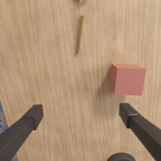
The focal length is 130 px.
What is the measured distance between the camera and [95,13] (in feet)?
0.881

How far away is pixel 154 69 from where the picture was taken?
0.969 feet

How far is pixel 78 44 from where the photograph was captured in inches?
11.06

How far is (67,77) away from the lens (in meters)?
0.310

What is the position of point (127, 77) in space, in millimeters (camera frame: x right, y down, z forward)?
(92, -6, 247)

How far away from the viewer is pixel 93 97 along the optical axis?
0.322 metres

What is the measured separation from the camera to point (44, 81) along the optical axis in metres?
0.315

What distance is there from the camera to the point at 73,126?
348 mm

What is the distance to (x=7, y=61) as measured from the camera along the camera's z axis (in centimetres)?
30.6

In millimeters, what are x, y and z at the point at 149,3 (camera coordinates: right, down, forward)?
(144, -160, 259)

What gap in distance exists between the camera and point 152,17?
10.46 inches

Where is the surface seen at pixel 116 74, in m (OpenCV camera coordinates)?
(0.071, -0.011, 0.246)
